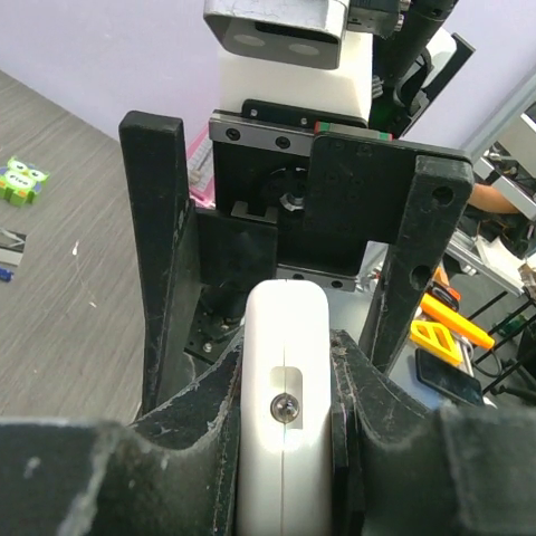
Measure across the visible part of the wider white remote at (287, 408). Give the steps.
True size: about 1.6 cm
Endpoints: (242, 408), (329, 408)
Size in the image = 329 - 242 = 87 px
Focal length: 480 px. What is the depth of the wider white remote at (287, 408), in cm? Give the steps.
Depth = focal length * true size / size in the image = 480 * 1.6 / 87 = 8.8 cm
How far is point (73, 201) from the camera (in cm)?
65.9
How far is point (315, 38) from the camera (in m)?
0.141
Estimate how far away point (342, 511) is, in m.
0.080
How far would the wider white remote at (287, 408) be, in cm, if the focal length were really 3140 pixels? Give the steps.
Depth = focal length * true size / size in the image = 3140 * 1.6 / 87 = 57.7 cm
